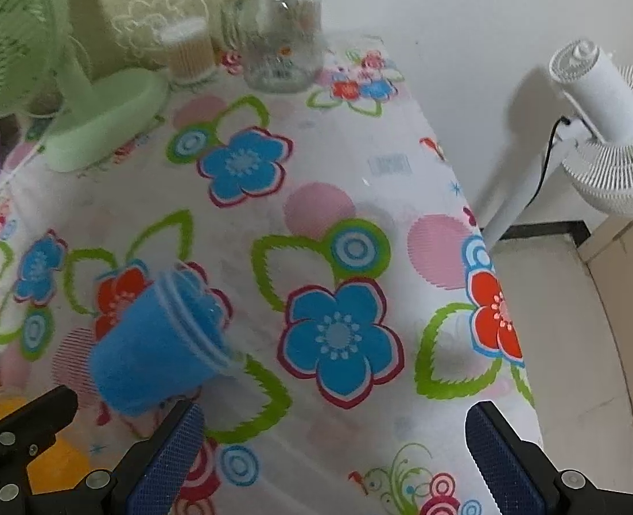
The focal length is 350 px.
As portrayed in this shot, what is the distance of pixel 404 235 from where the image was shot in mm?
260

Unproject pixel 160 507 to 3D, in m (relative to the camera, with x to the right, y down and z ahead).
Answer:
(-0.044, 0.065, 0.071)

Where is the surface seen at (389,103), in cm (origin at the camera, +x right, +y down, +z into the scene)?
(7.3, -16.1, 33.8)

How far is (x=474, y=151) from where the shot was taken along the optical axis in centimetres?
67.5

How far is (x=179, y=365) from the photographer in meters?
0.168

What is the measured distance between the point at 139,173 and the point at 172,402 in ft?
0.712

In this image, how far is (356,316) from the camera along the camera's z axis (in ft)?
0.758

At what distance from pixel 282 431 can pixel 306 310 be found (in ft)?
0.265

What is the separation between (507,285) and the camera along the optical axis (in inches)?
40.18

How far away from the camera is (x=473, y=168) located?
72.5 cm

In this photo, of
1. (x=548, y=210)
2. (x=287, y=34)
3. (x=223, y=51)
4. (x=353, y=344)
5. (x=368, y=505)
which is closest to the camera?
(x=368, y=505)

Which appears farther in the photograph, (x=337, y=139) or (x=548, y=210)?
(x=548, y=210)

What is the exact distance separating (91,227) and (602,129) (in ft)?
2.127

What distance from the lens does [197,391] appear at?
0.689 feet

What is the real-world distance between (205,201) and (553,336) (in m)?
1.113

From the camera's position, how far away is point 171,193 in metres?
0.290

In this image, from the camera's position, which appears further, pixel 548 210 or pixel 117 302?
pixel 548 210
